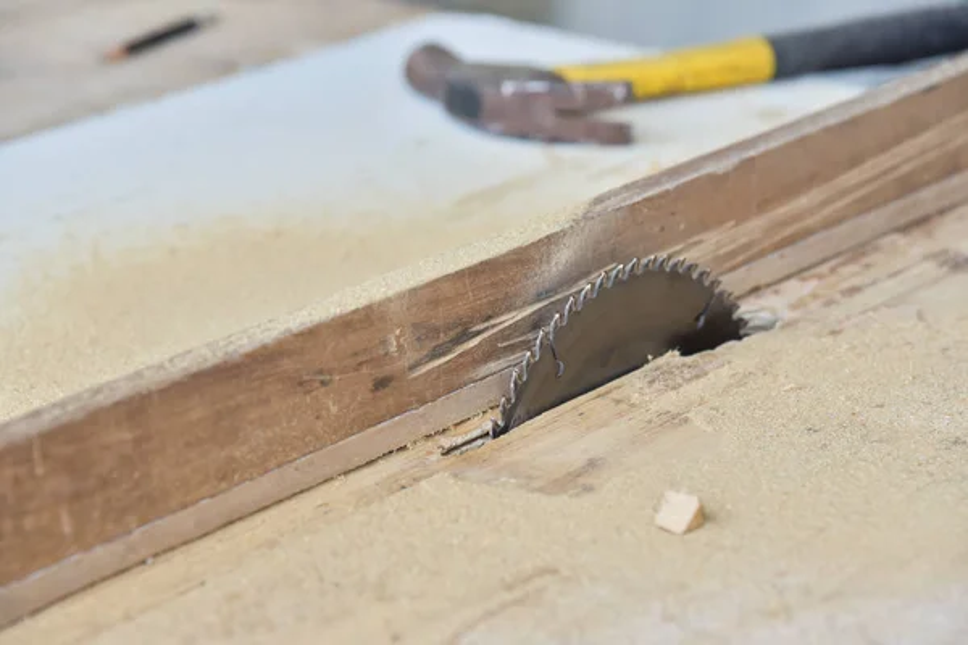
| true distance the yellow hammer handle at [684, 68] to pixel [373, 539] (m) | 0.465 |
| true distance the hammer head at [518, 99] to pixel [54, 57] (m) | 0.362 |
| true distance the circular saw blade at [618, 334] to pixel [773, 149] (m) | 0.134 |
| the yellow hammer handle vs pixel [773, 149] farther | yellow hammer handle |
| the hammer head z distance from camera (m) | 1.077 |
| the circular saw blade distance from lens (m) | 0.853 |
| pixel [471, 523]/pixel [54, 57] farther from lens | pixel [54, 57] |
